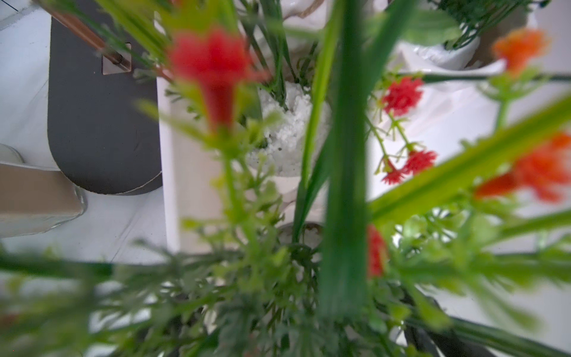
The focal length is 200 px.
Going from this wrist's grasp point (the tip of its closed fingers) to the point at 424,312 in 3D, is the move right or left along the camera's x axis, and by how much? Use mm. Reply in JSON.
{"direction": "right", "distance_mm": 43}

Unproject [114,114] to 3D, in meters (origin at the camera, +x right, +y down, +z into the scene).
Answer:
(-0.151, -0.050, 0.167)

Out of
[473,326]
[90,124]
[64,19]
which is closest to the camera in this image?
[473,326]

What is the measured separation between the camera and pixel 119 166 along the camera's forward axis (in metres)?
0.163

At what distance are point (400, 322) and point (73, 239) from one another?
251 mm

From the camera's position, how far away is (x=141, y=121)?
0.167 m

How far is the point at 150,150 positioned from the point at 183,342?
0.473 feet

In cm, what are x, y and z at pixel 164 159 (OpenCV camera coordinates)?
(-6.7, -0.9, 10.3)

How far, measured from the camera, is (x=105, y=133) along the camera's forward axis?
0.543ft

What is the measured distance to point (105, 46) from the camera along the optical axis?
6.25 inches

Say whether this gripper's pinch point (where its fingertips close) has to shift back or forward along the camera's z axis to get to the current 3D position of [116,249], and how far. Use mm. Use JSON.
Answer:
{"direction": "forward", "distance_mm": 77}

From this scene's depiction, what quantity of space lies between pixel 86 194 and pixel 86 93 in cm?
8.2

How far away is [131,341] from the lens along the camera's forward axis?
6.1cm

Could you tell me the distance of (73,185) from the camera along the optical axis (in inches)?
6.84

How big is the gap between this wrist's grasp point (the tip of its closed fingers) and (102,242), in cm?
18.3

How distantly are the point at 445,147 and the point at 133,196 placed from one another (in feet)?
0.896

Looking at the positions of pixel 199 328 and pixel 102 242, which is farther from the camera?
pixel 102 242

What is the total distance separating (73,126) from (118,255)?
0.107 meters

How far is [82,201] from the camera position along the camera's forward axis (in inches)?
6.93

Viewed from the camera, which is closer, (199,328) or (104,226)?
(199,328)

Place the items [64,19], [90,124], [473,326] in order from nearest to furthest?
[473,326], [64,19], [90,124]

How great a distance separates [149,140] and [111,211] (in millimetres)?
70

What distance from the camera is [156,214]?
0.572 feet

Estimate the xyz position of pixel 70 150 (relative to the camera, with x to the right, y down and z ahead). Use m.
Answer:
(-0.183, -0.022, 0.163)

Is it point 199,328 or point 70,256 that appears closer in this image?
point 199,328

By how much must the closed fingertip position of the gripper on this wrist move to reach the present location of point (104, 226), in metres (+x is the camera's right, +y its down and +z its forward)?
(-0.166, -0.012, 0.079)

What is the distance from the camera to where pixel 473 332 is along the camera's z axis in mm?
63
